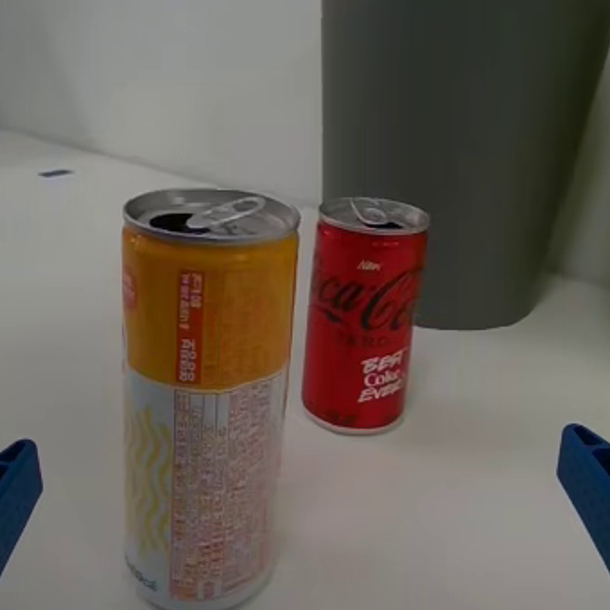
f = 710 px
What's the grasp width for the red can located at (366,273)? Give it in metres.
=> Just about 0.048 metres.
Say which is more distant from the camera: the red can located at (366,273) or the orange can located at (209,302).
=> The red can.
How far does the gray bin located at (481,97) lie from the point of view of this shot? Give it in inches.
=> 15.8 inches or so.
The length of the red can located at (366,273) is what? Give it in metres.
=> I make the red can located at (366,273) about 0.110 metres.
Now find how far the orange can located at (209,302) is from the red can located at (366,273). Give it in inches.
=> Around 5.0 inches.
